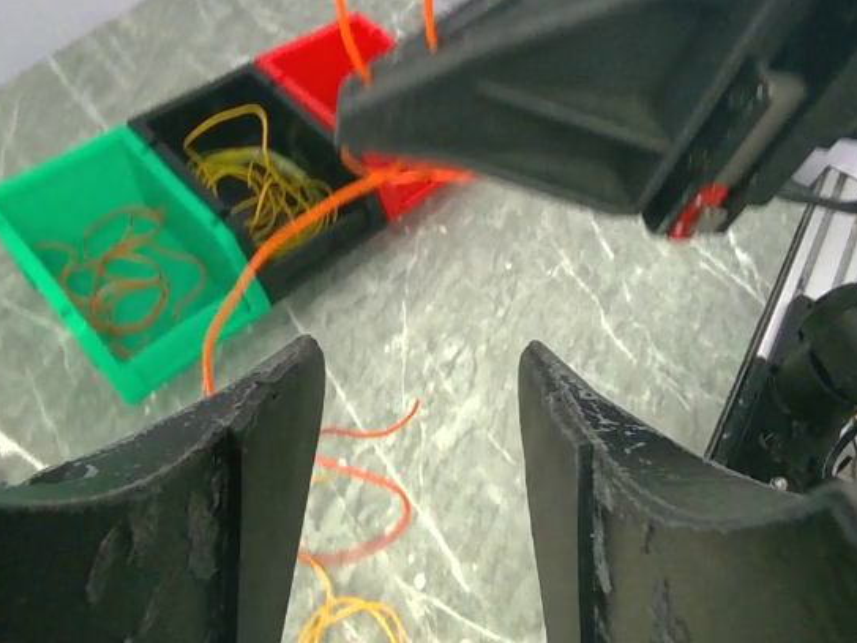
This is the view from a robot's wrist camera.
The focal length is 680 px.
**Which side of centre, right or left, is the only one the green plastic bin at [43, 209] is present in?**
left

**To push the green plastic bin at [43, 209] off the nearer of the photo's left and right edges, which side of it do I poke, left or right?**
right

